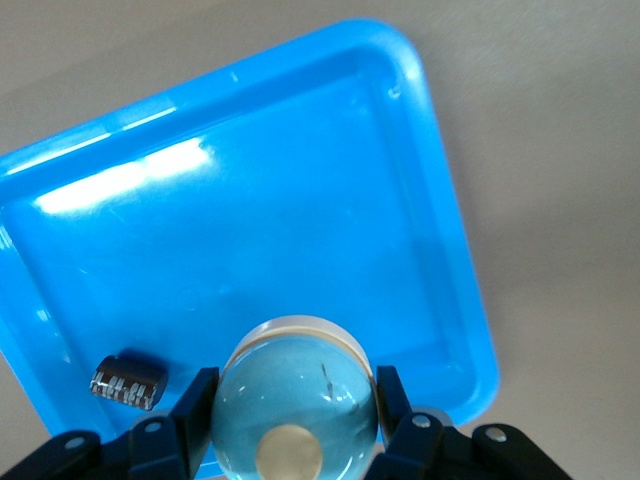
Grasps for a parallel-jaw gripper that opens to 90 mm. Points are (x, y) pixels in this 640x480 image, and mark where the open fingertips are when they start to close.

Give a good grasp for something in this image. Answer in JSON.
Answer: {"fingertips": [[98, 353], [172, 399]]}

